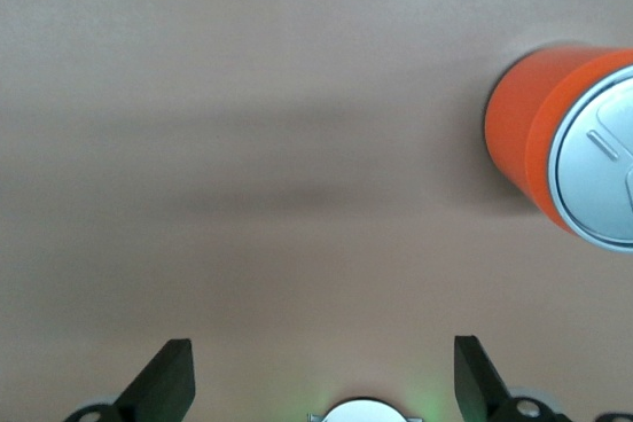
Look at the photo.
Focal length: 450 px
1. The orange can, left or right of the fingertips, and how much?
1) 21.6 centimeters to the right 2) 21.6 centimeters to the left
1) 21.6 centimeters to the right
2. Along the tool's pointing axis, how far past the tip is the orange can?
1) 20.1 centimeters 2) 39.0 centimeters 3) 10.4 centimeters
1) 20.1 centimeters
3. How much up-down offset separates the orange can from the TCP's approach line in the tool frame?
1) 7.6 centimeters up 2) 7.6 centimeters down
1) 7.6 centimeters up
